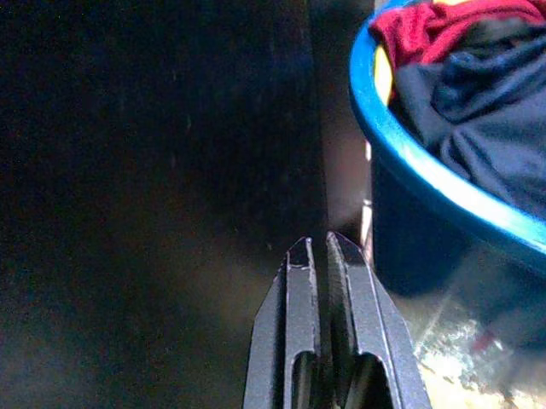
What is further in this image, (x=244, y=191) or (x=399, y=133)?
(x=244, y=191)

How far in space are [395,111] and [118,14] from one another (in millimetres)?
182

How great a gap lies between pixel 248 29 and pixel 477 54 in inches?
6.06

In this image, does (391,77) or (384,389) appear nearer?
(384,389)

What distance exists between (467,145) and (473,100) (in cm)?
4.5

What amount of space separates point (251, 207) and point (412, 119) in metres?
0.121

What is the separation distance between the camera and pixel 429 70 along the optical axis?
0.220 m

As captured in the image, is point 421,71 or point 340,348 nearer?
point 340,348

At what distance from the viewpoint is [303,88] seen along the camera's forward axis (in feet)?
0.741

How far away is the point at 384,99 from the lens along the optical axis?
234 millimetres

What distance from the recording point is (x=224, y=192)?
20.9 centimetres

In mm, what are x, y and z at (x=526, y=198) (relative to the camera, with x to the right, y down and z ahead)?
(128, -3, 176)

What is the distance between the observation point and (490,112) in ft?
0.689

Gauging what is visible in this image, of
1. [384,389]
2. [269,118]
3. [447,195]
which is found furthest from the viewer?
[269,118]

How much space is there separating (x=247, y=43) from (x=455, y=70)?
0.413 feet

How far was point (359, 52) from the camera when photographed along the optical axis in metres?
0.235

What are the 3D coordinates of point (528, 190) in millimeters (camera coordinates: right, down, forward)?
(131, -7, 178)

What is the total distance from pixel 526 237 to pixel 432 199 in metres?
0.038

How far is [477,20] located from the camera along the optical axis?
234 millimetres

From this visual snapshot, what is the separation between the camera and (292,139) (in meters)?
0.242

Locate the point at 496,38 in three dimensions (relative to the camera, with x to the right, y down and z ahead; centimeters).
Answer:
(14.3, -10.7, 22.3)

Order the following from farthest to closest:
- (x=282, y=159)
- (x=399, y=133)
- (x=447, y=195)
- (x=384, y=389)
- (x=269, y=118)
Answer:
(x=282, y=159) > (x=269, y=118) > (x=399, y=133) > (x=447, y=195) > (x=384, y=389)

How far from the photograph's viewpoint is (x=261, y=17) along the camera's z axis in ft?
0.576
